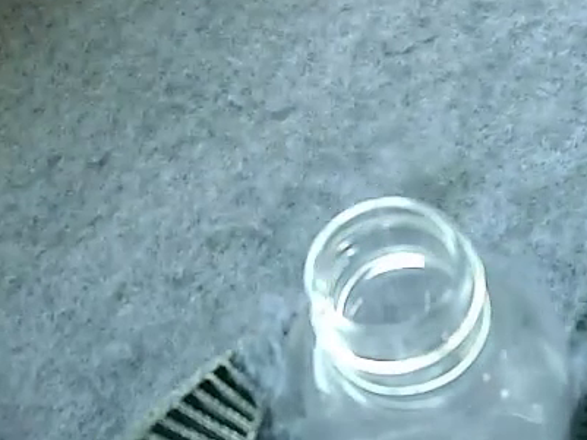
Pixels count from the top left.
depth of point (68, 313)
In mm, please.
about 267 millimetres
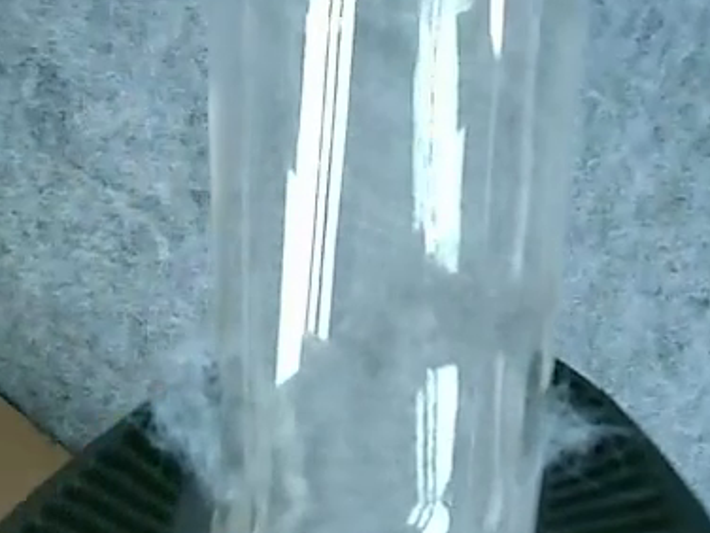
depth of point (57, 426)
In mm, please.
about 220 millimetres
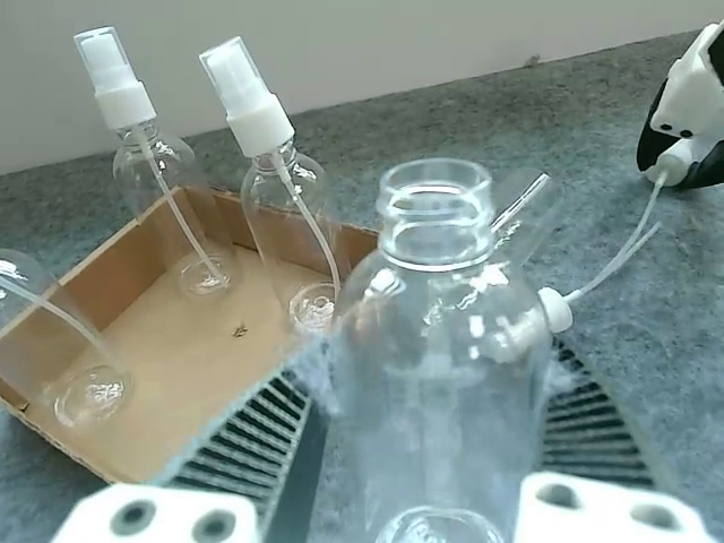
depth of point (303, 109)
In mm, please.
about 449 millimetres
